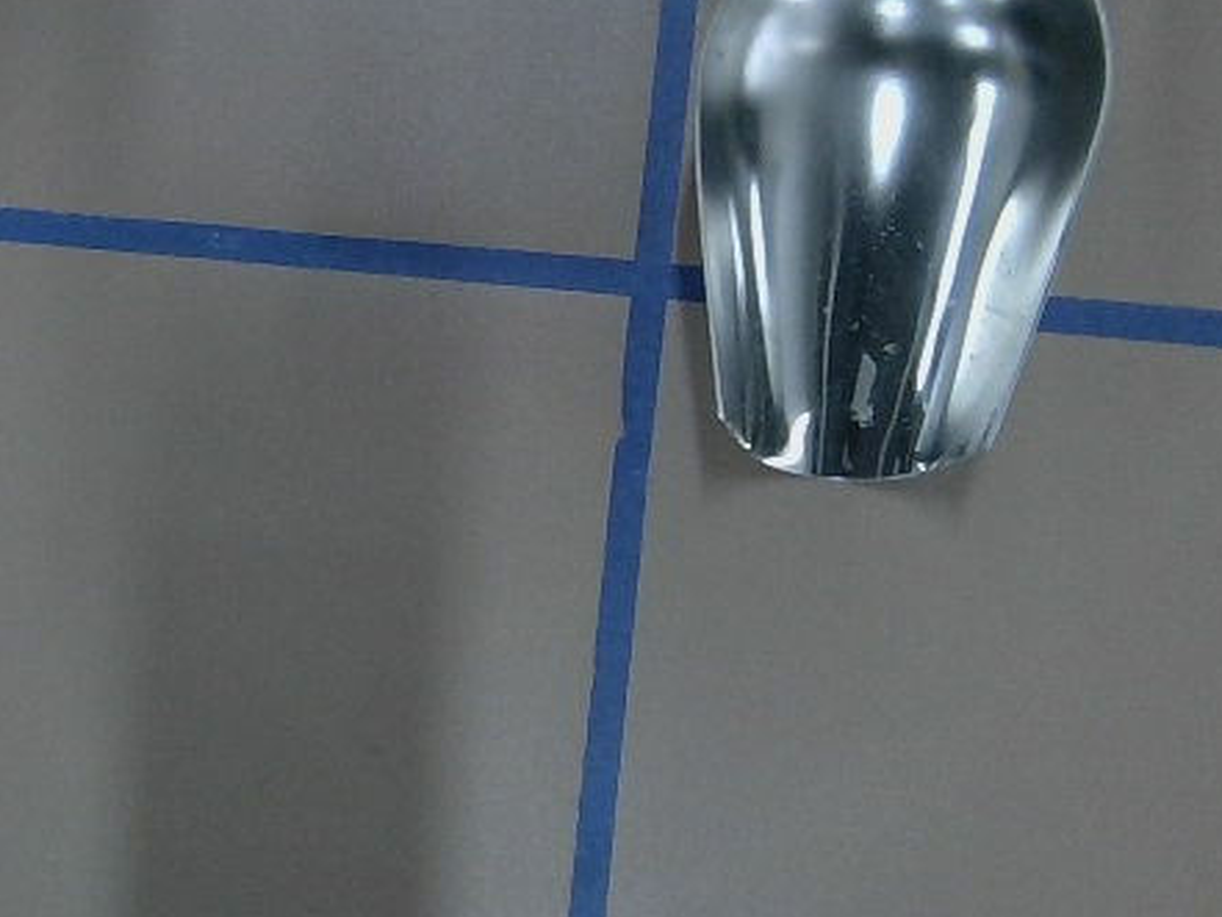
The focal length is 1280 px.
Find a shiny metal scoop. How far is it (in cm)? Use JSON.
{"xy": [893, 189], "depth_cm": 31.5}
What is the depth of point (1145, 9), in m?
0.344
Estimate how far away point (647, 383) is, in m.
0.355
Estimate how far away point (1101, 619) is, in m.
0.341
